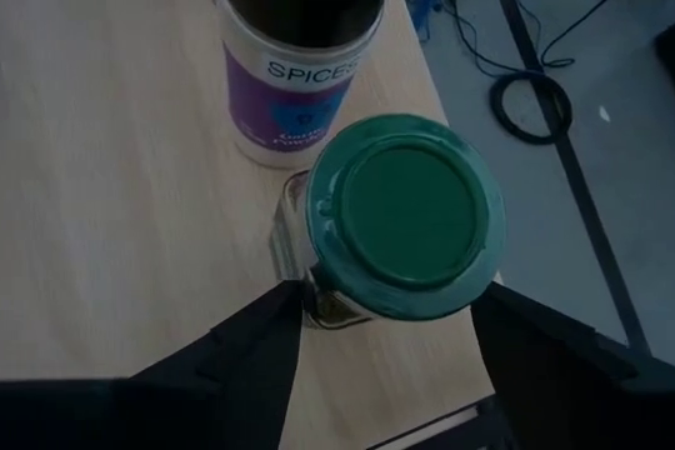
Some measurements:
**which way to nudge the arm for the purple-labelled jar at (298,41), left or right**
left

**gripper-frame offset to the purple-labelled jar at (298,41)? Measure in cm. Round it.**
left by 2, up by 6 and forward by 2

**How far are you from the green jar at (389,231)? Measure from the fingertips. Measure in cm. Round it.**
3

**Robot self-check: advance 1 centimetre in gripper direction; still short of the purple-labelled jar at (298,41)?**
Yes.

